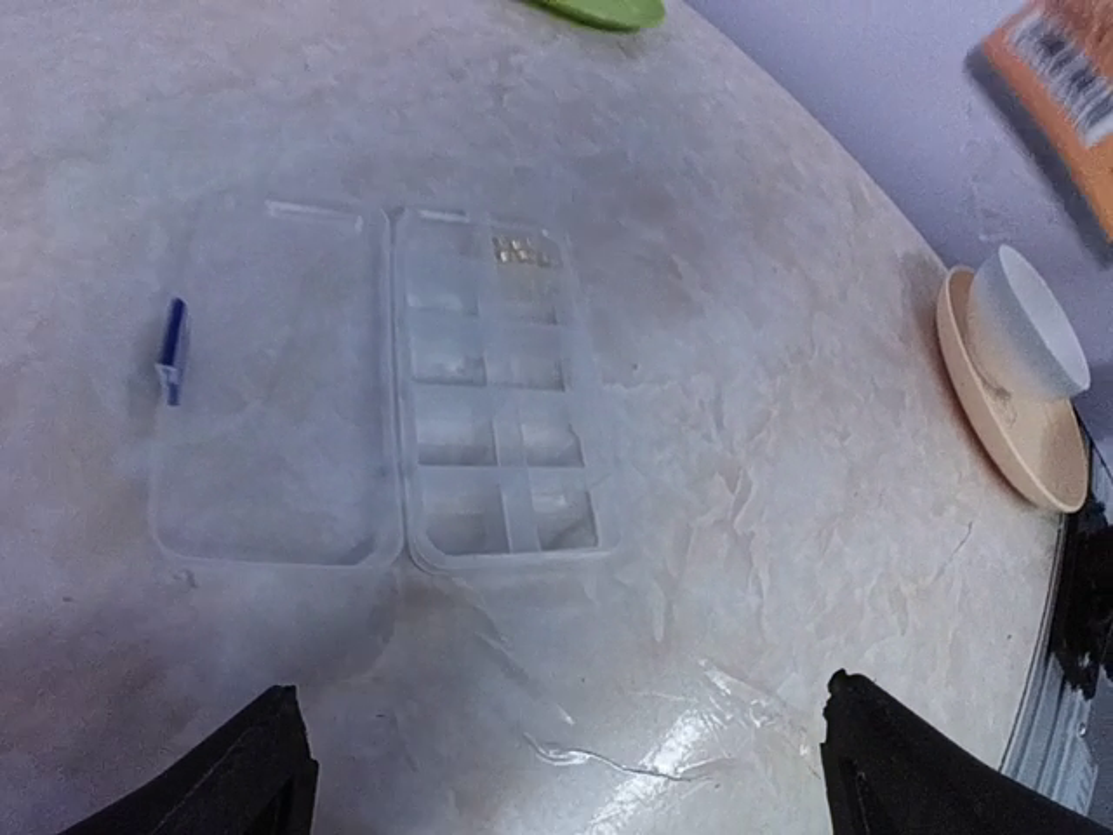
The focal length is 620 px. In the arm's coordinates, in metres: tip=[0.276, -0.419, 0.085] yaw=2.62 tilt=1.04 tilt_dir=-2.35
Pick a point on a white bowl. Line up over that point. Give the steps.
White bowl: pixel (1026, 352)
Going straight down, the gripper lands at: (459, 731)
Offset right in the picture ≈ 0.332 m
Offset up in the picture ≈ 0.187 m
Picture right, in the arm's axes = (cos(yaw), sin(yaw)) = (cos(2.62), sin(2.62)) = (-0.867, 0.498)
Picture up, in the arm's axes = (-sin(yaw), cos(yaw)) = (-0.498, -0.867)
Move = offset right × picture right + offset up × picture up = 0.332 × (-0.867, 0.498) + 0.187 × (-0.498, -0.867) = (-0.381, 0.003) m
Goal = tip + move = (0.276, -0.419) + (-0.381, 0.003) = (-0.105, -0.416) m
Distance to move = √((-0.381)² + 0.003²) = 0.381 m
Lined up before moving (within 0.02 m)? 0.381 ≥ 0.02, so no
